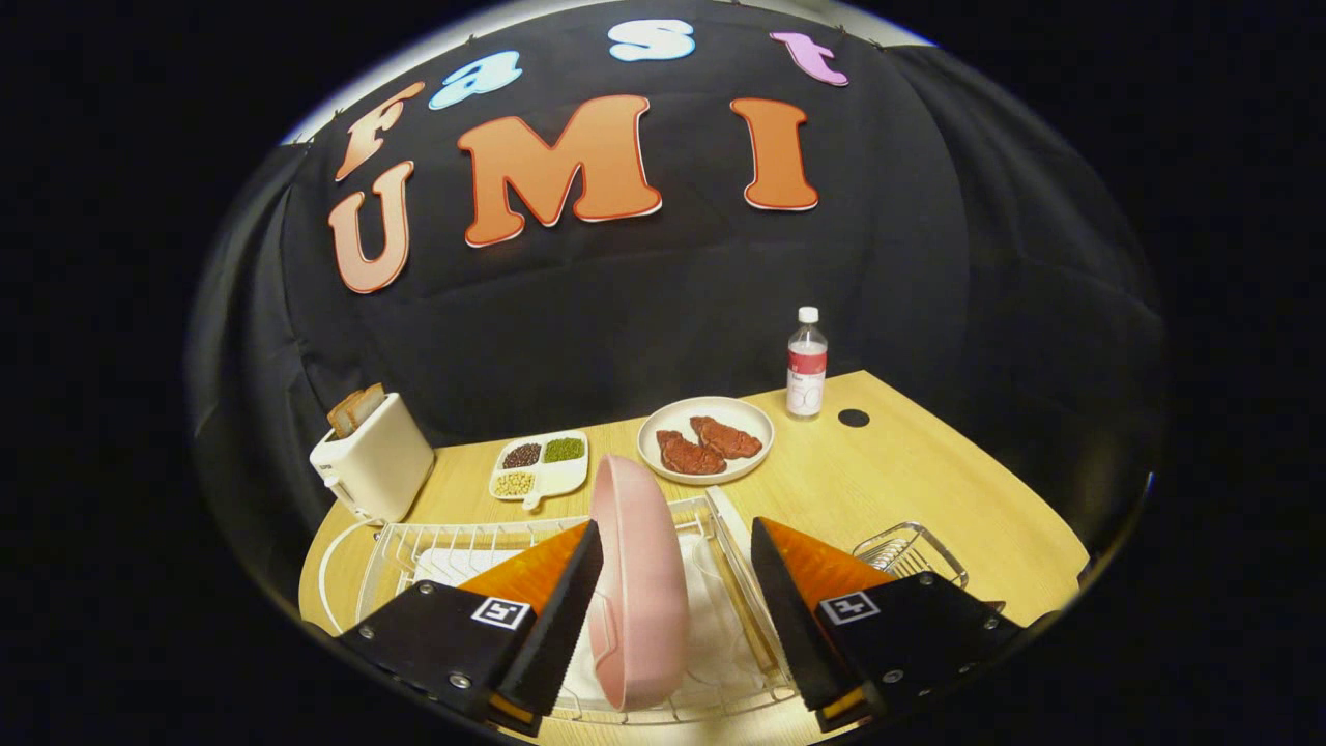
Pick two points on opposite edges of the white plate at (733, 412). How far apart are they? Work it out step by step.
Physical size ≈ 19.6 cm
Opposite edges: (637, 440), (773, 440)
Apparent size = 773 - 637 = 136 px
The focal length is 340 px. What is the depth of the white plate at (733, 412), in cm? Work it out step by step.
Depth = focal length · physical size / apparent size = 340 · 19.6 / 136 = 49.0 cm
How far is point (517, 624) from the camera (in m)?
0.059
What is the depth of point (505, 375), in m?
0.606
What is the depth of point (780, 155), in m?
0.465
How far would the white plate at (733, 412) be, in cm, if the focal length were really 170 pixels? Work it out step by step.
Depth = focal length · physical size / apparent size = 170 · 19.6 / 136 = 24.5 cm
